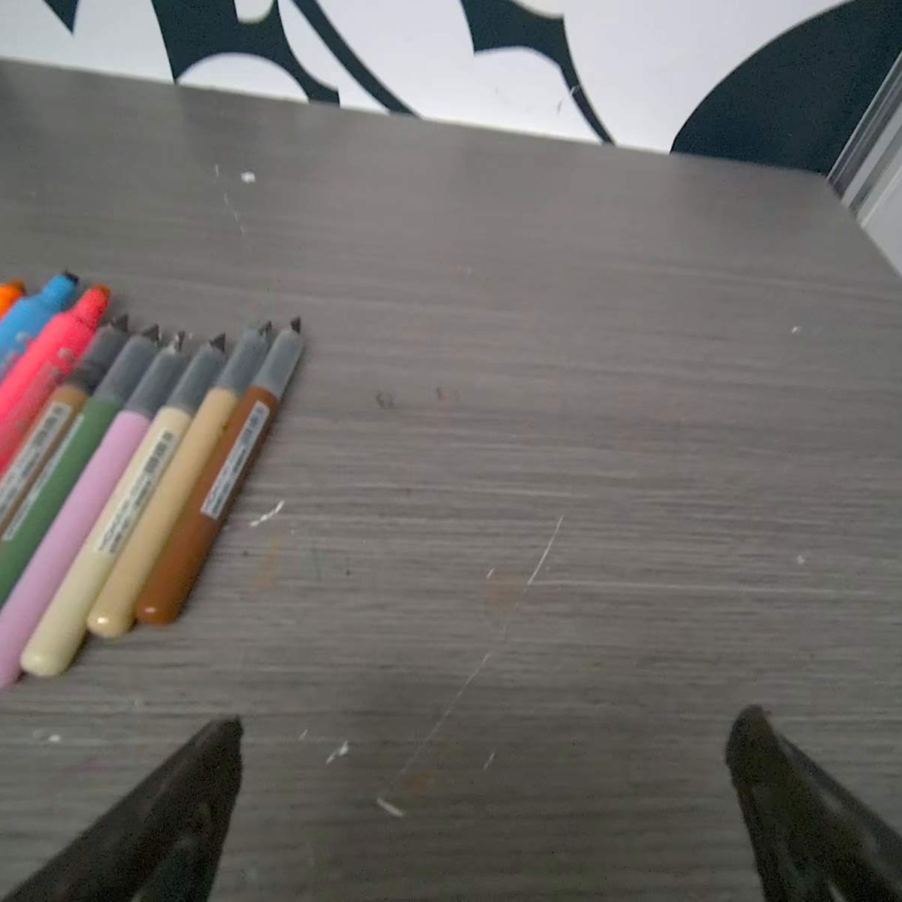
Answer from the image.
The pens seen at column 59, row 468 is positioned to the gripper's left.
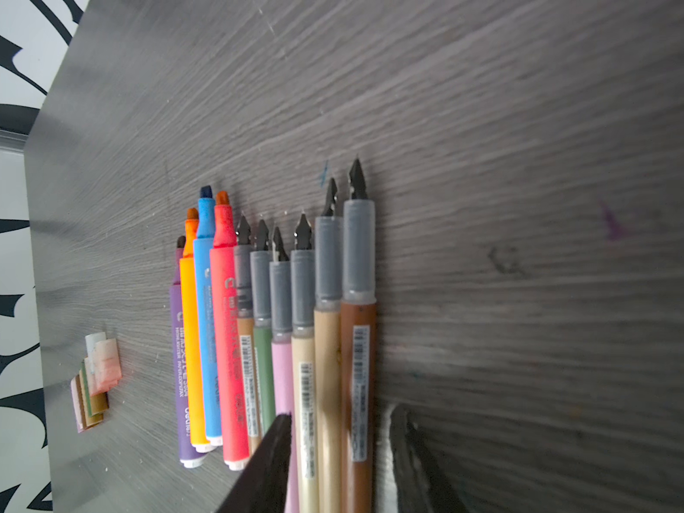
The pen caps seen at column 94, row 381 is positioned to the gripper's left.
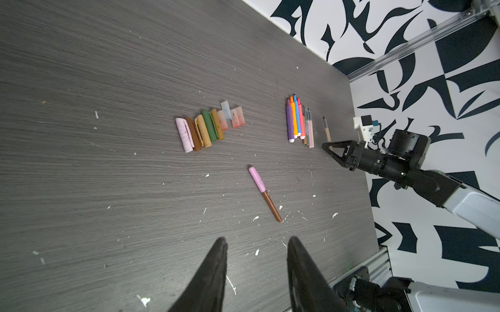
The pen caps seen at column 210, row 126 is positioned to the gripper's left.
